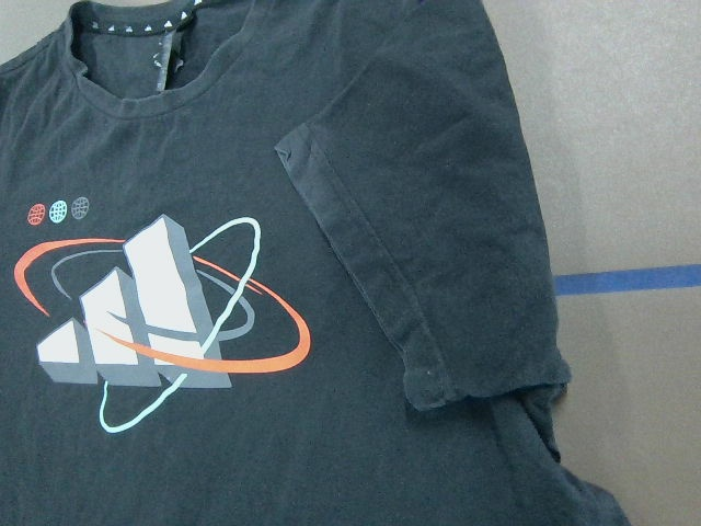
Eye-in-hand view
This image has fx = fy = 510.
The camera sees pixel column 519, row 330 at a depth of 0.23 m.
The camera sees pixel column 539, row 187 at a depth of 0.26 m.
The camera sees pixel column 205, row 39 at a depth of 0.36 m.
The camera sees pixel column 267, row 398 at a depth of 0.29 m.
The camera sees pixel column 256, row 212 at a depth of 0.32 m.
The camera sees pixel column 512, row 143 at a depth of 0.25 m.
